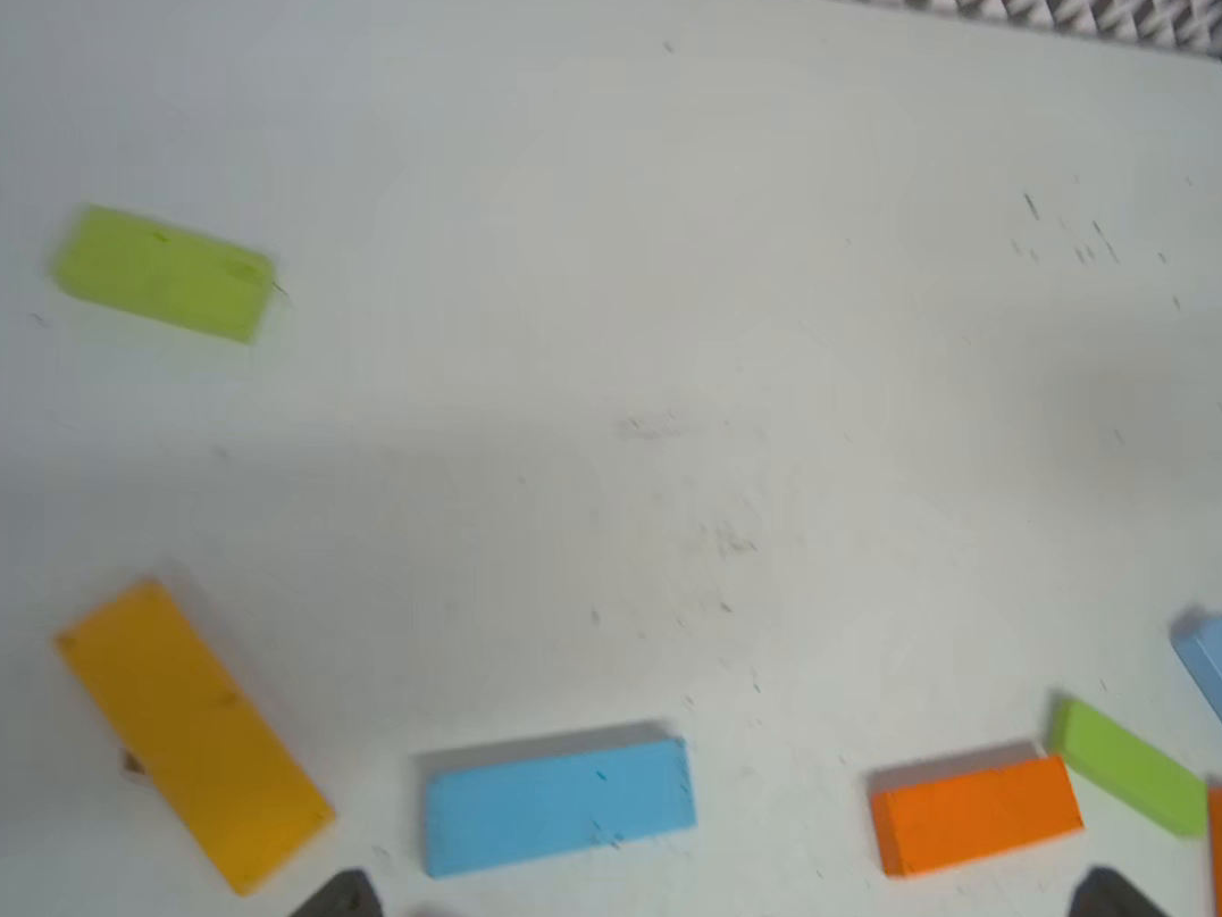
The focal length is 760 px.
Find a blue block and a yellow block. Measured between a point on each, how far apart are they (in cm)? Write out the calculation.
Blue block: pixel (516, 811), depth ≈ 24.6 cm
Yellow block: pixel (251, 806), depth ≈ 22.5 cm
Difference in the image plane ≈ 7.5 cm
Depth difference = 24.6 - 22.5 = 2.1 cm
Distance = √(difference in the image plane² + depth difference²) = √(7.5² + 2.1²) = 7.8 cm
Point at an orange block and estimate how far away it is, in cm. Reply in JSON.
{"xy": [970, 816], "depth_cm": 30.2}
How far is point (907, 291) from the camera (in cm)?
42.8
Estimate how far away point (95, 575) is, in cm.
24.4
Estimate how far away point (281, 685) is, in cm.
24.9
